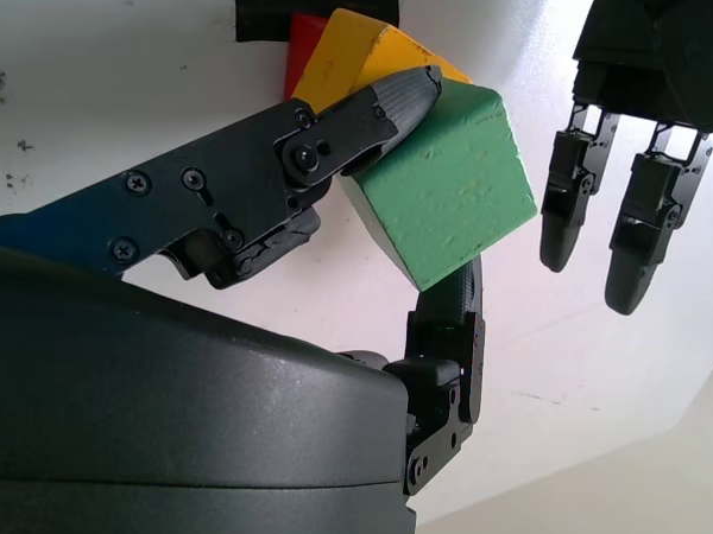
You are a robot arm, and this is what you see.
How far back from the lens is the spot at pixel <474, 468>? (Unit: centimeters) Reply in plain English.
About 54.6 cm from the camera.
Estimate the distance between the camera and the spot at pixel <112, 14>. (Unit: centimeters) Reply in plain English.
Maybe 20.9 cm.
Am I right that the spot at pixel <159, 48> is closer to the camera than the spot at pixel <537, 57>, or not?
Yes
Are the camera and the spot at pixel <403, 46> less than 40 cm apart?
Yes
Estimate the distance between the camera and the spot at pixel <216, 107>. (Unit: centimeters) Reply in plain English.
Maybe 24.4 cm.
